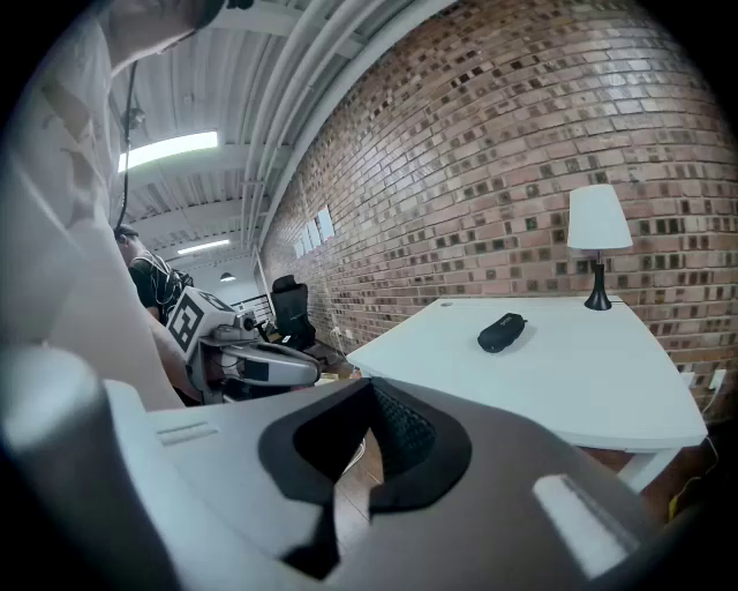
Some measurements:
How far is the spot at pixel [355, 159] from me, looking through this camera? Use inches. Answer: 40.9 in
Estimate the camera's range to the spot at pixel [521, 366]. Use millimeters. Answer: 270 mm
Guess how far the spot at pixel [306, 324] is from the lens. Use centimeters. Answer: 172.7 cm
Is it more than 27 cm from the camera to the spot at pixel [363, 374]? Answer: Yes
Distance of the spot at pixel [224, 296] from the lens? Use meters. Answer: 3.437 m
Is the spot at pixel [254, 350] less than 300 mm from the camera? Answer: Yes
